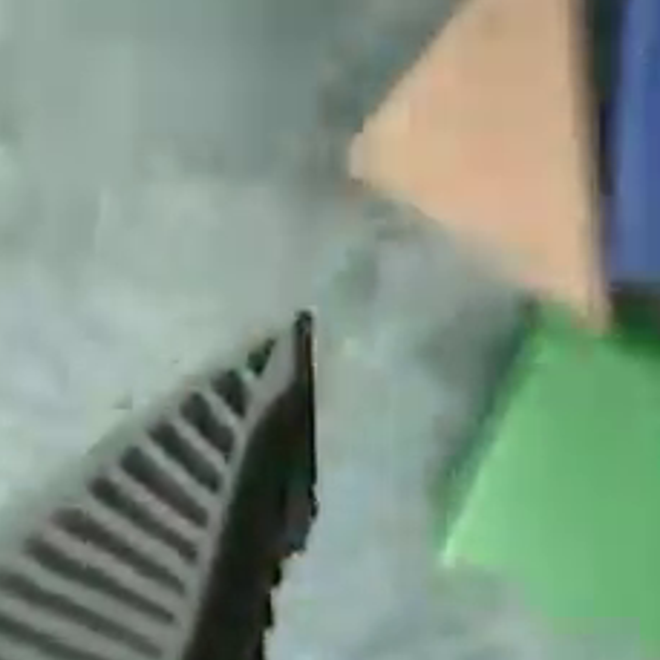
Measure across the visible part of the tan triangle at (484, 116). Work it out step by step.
True size: about 2.3 cm
Opposite edges: (361, 127), (590, 107)
Size in pixels = sqrt((590 - 361)^2 + (127 - 107)^2) = 230 px
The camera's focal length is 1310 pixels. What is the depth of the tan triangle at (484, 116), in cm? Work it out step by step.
Depth = focal length * true size / size in pixels = 1310 * 2.3 / 230 = 13.1 cm
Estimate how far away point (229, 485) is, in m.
0.100
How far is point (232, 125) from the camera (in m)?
0.144
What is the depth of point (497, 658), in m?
0.174
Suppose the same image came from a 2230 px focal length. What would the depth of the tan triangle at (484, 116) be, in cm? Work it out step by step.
Depth = focal length * true size / size in pixels = 2230 * 2.3 / 230 = 22.3 cm
